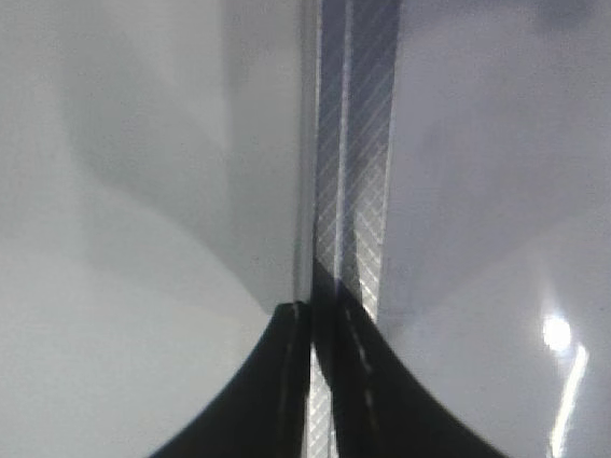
### Tell me how far into the scene the surface at <535, 292> sits, measured from the camera.
124 millimetres

### Using depth, how far is the surface at <535, 292> from the surface at <547, 443>?
51 millimetres

### Camera-to-surface at <296, 69> range?
102 millimetres

### In this image, which is closer: the surface at <543, 130> or the surface at <197, 425>?
The surface at <197, 425>

### Of the surface at <134, 205> and the surface at <547, 443>, which is a longer way from the camera?
The surface at <547, 443>

### If you stretched a string from the surface at <197, 425> straight to the surface at <543, 130>, how long would it be?
85 millimetres

### How far away from the viewer does the surface at <518, 370> sit?
134 millimetres

